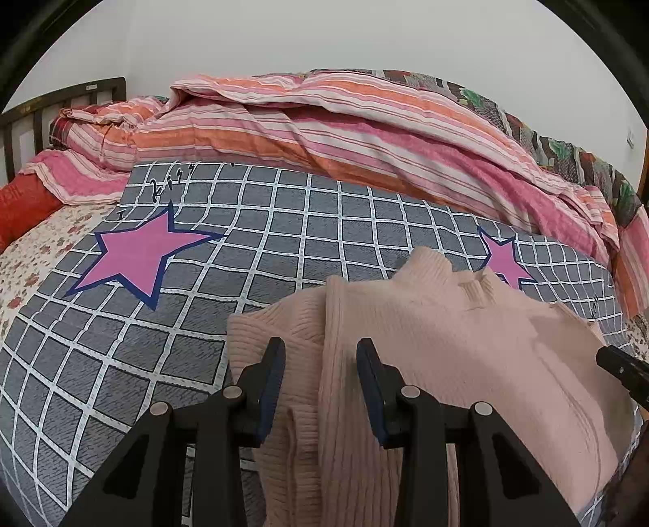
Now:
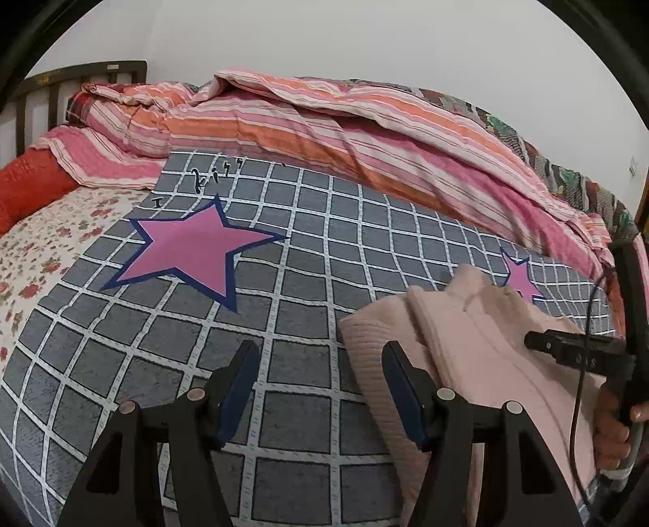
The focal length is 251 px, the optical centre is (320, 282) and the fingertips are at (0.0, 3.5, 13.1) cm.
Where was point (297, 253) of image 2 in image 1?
[228, 250]
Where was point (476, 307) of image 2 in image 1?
[429, 295]
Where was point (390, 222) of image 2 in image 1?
[340, 209]
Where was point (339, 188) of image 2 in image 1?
[286, 180]
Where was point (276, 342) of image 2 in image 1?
[178, 337]
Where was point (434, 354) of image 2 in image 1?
[327, 350]
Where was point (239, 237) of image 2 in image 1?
[177, 240]
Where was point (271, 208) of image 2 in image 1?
[217, 208]
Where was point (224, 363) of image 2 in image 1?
[135, 354]
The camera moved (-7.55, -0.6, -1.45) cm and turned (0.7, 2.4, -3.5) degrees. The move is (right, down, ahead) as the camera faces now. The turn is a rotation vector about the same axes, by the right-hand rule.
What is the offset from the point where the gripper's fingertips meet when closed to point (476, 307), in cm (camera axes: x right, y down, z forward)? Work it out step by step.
In image 1: (429, 295)
Lens distortion: too large to triangulate
Depth by eye ≈ 22.0 cm
Right of the camera ≈ 16.0 cm
Down from the camera ≈ 2.6 cm
Offset = (right, down, depth) - fingertips = (16.0, 2.6, 22.0) - (0.0, 3.5, 13.1) = (16.0, -0.9, 8.9) cm
Between the fingers? no
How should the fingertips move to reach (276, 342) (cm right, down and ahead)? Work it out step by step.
In image 1: (178, 337)
Lens distortion: too large to triangulate
Depth by eye ≈ 15.6 cm
Right of the camera ≈ -2.8 cm
Down from the camera ≈ 3.9 cm
Offset = (right, down, depth) - fingertips = (-2.8, 3.9, 15.6) - (0.0, 3.5, 13.1) = (-2.8, 0.4, 2.5) cm
Between the fingers? no
